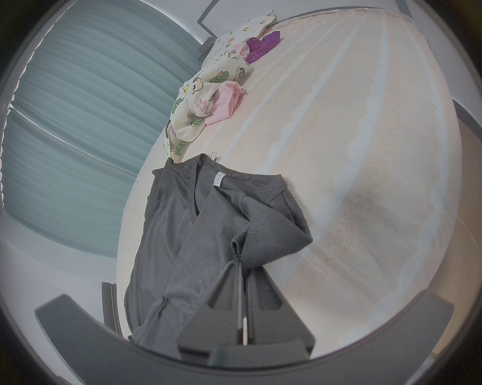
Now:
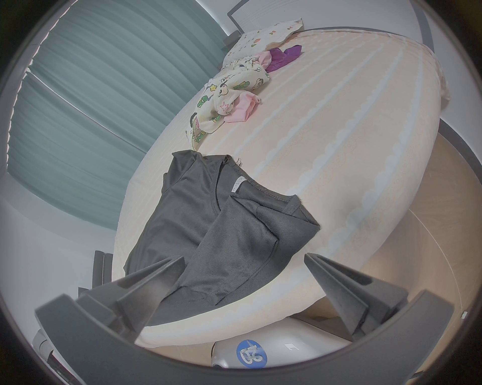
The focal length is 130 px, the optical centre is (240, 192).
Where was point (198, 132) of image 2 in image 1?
[178, 143]
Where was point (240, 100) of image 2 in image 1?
[220, 94]
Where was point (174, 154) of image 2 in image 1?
[154, 173]
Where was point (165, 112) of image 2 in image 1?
[151, 132]
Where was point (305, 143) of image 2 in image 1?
[324, 123]
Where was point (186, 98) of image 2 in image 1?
[170, 115]
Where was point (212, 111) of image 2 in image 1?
[189, 115]
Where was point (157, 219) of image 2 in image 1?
[145, 254]
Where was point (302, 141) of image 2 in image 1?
[318, 122]
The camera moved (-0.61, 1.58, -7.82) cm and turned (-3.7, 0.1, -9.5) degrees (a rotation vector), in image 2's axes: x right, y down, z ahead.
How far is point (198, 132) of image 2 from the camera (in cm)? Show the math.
Match in image 1: (178, 143)
Lens distortion: too large to triangulate
Depth by eye ≈ 36.3 cm
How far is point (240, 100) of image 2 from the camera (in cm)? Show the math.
Match in image 1: (220, 94)
Lens distortion: too large to triangulate
Depth by eye ≈ 29.0 cm
